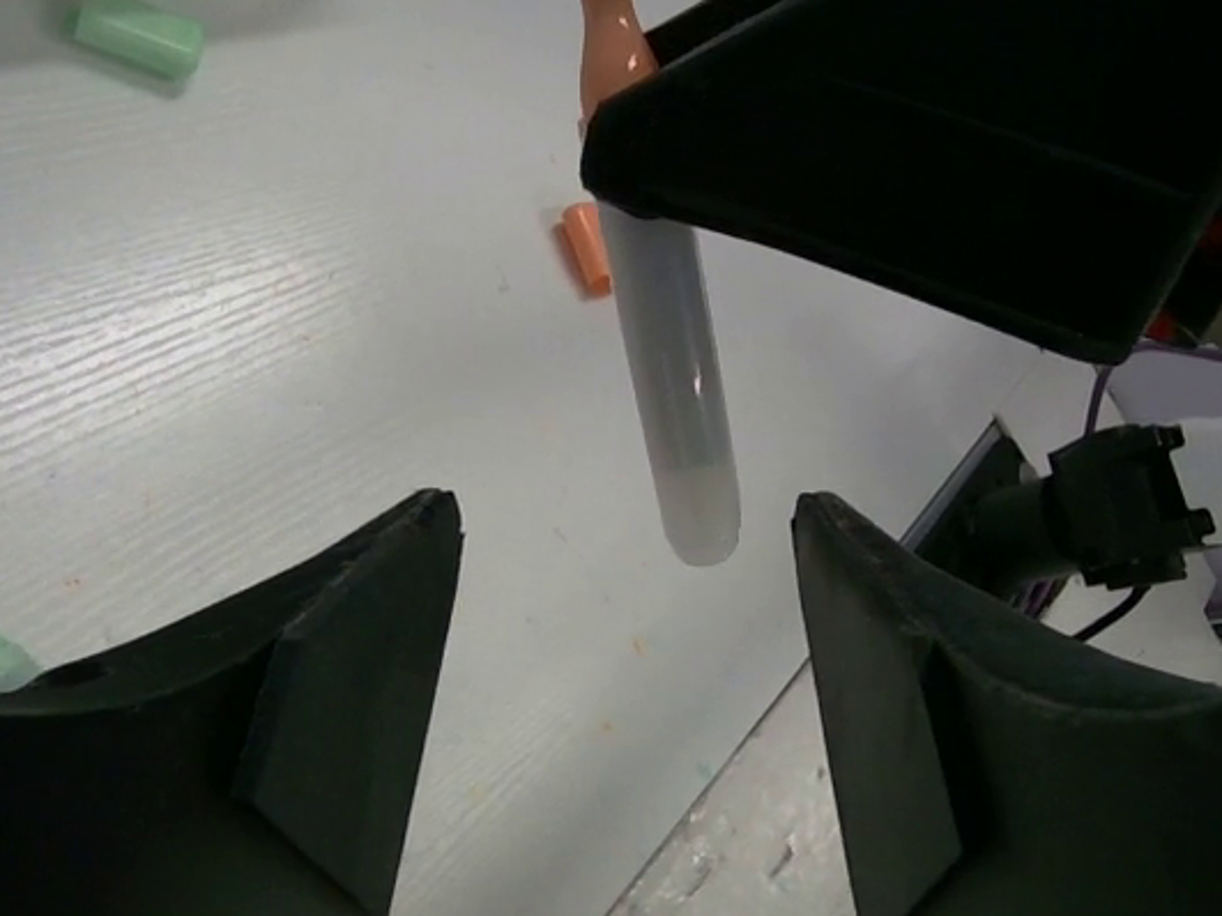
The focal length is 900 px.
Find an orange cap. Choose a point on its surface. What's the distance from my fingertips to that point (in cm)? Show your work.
Where the fingertips would meet: pixel (624, 507), depth ≈ 14.9 cm
Orange cap: pixel (578, 222), depth ≈ 44.1 cm
Forward = object depth − fingertip depth = 44.1 − 14.9 = 29.2 cm
Right of the fingertips ≈ -3.4 cm
Down from the fingertips ≈ -10.7 cm
Total distance = √(forward² + right² + down²) = √(29.2² + (-3.4)² + (-10.7)²) = 31.3 cm
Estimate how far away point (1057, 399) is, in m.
0.73
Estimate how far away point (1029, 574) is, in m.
0.56
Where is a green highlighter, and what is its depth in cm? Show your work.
Pixel: (118, 26)
Edges: (127, 62), (148, 6)
Apparent size = √((148 − 127)² + (62 − 6)²) = 60 px
True size ≈ 2.2 cm
Distance from the camera = focal length × true size / apparent size = 900 × 2.2 / 60 = 33.0 cm
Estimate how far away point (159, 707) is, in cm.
6.5
